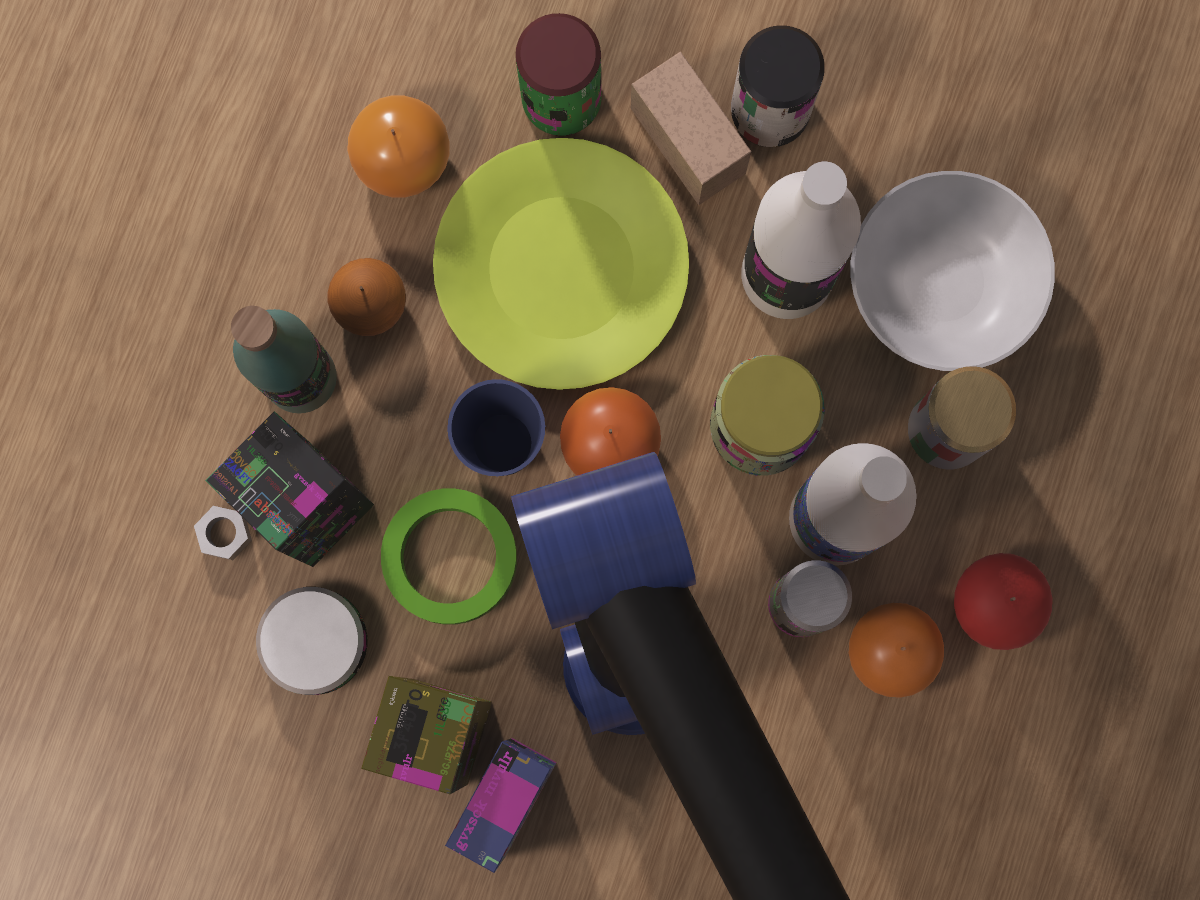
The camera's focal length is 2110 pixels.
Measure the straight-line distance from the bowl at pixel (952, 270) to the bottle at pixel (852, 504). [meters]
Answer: 0.33 metres.
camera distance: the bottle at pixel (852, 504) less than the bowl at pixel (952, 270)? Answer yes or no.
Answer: Yes.
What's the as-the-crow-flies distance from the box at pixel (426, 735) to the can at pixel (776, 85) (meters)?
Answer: 0.56 metres.
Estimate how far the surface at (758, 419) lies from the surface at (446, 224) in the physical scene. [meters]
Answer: 0.31 metres.
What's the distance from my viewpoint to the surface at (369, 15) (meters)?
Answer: 1.76 metres.
